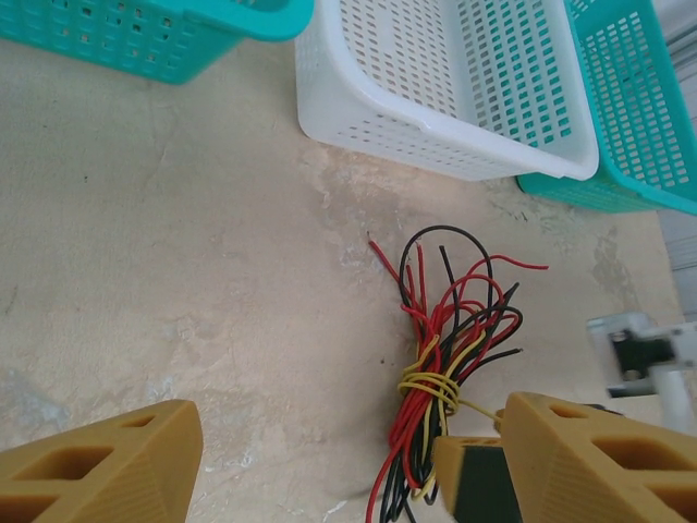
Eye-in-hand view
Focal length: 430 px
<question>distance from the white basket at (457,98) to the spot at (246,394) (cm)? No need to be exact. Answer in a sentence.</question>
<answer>A string stretched from the white basket at (457,98) to the spot at (246,394) would measure 35cm.</answer>
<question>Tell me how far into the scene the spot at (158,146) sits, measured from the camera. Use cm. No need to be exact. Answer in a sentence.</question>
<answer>From the viewpoint of this photo, the spot at (158,146) is 26cm away.</answer>
